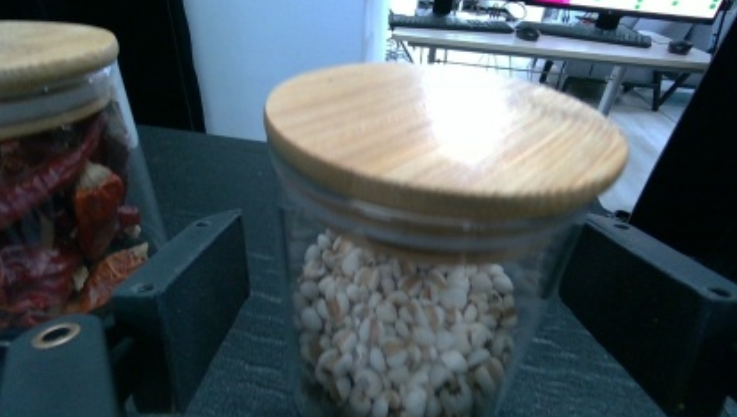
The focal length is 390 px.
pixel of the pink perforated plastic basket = Not in this picture
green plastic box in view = False
